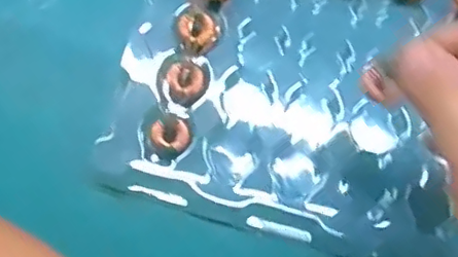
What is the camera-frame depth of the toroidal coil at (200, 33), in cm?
34.6
